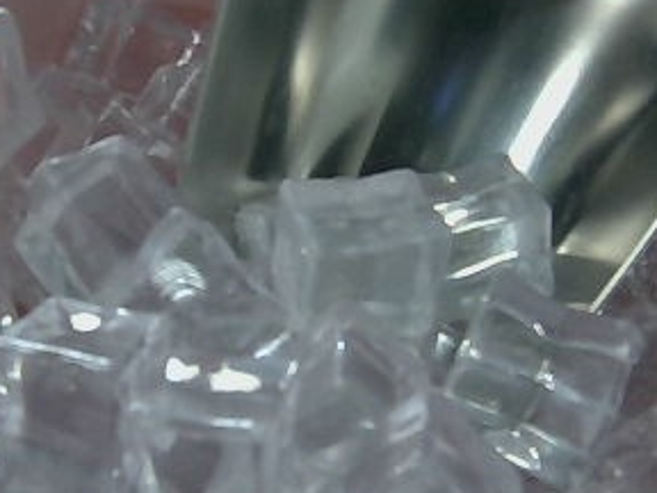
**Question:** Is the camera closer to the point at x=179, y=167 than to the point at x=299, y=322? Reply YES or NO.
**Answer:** NO

